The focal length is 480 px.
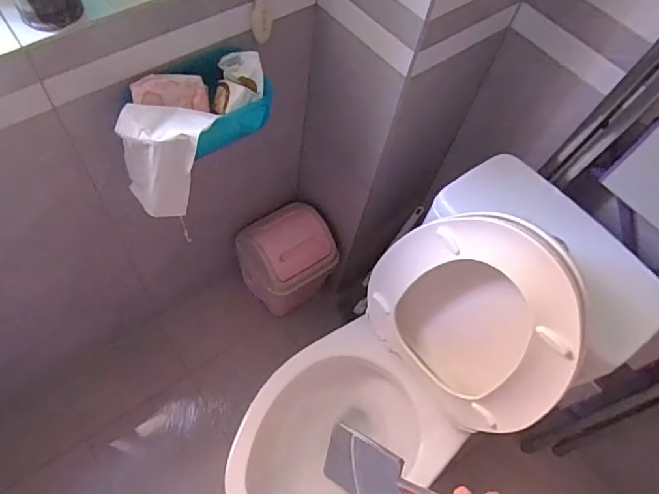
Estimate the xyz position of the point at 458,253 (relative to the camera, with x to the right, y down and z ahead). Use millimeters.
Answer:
(190, 11, 736)

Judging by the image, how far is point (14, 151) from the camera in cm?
68.3

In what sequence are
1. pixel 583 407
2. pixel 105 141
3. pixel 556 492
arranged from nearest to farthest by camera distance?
1. pixel 105 141
2. pixel 583 407
3. pixel 556 492

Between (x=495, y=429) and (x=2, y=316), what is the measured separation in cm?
101.8

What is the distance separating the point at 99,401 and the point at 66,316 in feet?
0.880

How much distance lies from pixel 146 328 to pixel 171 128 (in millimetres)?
716

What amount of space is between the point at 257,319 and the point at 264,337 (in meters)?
0.062

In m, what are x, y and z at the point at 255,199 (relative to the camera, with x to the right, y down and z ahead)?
(-0.198, -0.125, 1.247)

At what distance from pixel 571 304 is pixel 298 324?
961 mm

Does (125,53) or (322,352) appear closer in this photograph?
(125,53)

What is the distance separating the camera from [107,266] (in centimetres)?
107.8

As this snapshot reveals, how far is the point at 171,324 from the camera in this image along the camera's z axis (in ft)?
4.141

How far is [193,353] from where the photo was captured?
4.281 feet

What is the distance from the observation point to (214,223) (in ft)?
3.997

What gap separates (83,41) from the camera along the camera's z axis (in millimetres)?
641

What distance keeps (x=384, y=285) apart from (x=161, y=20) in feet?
1.918

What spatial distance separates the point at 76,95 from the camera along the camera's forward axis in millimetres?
678

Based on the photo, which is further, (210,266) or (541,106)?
(210,266)

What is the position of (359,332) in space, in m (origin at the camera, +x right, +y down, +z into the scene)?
(0.061, 0.182, 1.023)

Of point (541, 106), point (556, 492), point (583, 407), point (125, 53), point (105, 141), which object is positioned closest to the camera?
point (125, 53)

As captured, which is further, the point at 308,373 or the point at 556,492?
the point at 556,492

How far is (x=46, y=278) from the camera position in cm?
100.1

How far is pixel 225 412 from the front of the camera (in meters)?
1.320
